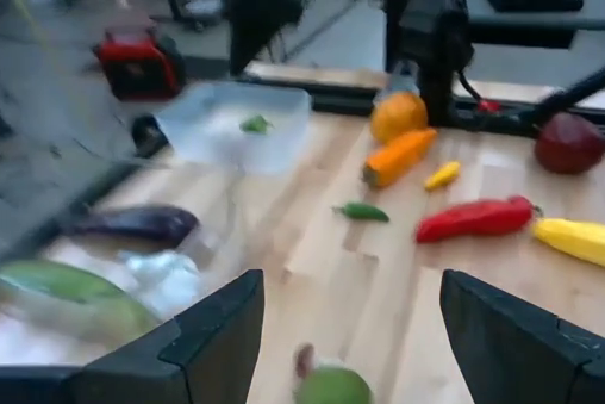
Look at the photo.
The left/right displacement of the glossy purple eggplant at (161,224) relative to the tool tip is 17cm left.
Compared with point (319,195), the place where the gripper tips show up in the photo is lower.
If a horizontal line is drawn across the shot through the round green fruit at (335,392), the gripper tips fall above it.
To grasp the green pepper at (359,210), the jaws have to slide right.
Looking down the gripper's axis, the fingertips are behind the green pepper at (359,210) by 32cm.
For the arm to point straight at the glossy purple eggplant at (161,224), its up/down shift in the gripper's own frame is 9cm down.
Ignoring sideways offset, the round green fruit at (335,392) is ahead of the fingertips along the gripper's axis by 10cm.
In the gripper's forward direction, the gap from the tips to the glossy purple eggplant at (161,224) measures 28cm.
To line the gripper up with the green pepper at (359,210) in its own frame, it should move 3cm right and 9cm down.
